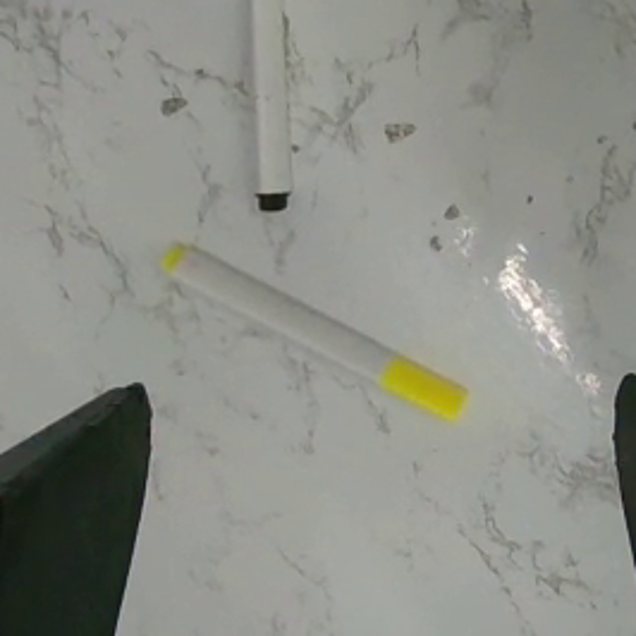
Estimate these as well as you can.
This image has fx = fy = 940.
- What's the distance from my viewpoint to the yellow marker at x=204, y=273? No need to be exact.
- I'd estimate 34 cm.
